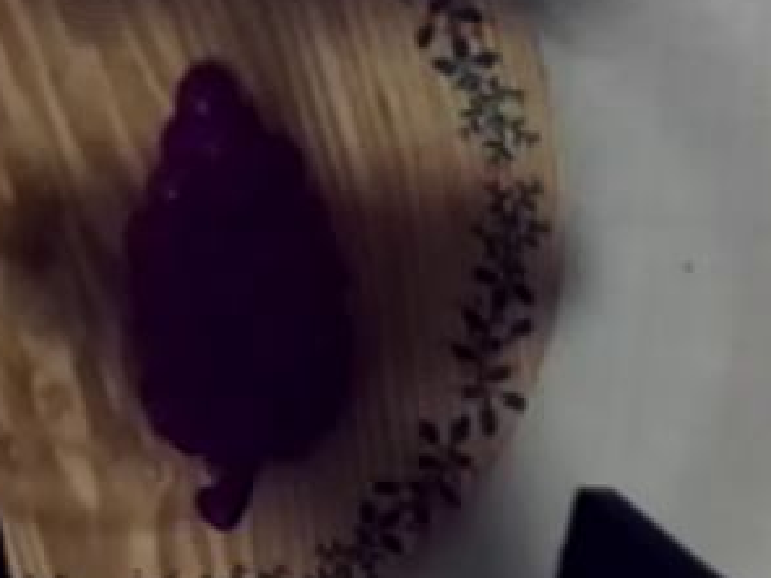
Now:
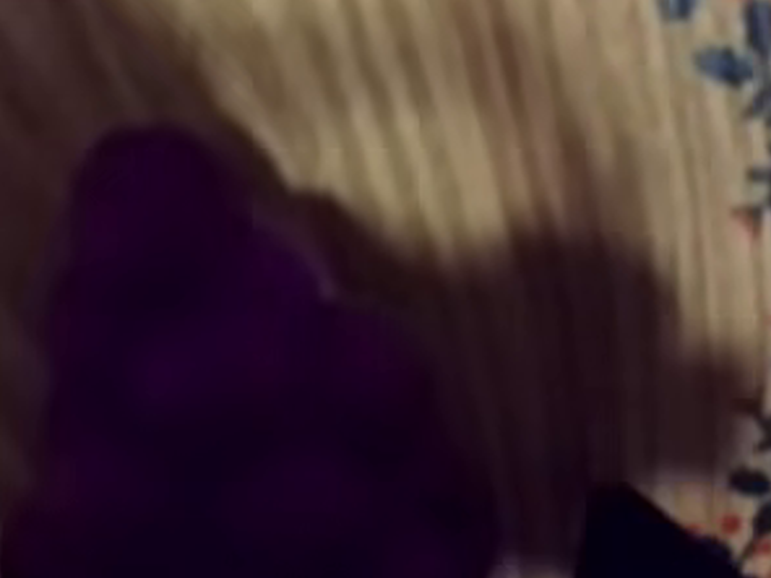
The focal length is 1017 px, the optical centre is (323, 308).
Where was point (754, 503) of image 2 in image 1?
[489, 289]
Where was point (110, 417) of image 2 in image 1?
[177, 158]
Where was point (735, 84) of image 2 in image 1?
[450, 73]
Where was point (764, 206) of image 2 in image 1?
[469, 129]
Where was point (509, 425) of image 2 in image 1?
[361, 237]
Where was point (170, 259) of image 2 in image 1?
[206, 105]
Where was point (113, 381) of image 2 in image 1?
[180, 145]
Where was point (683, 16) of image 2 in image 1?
[425, 45]
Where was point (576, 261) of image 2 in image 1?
[386, 154]
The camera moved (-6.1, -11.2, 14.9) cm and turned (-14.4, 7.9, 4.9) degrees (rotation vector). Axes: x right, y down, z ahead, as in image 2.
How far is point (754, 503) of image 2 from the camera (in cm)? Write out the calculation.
Same point in image 1: (489, 289)
Lens distortion: too large to triangulate
Depth by eye ≈ 14.3 cm
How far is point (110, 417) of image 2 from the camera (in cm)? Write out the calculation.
Same point in image 1: (177, 158)
Lens distortion: small
With the camera's turn undone = (177, 158) rotated by (14.4, -7.9, -4.9) degrees = (-12, -108)
Disparity in y = -108 - 417 = -525 px
Pixels from centre = -108 - 308 = -416 px
Depth = (focal length · move down - pixels from centre · move ahead) / disparity = (1017 · (-11.2) - (-416) · 14.9) / (-525) = (-11390.4 - (-6198.4)) / (-525) = -5192 / (-525) = 9.9 cm
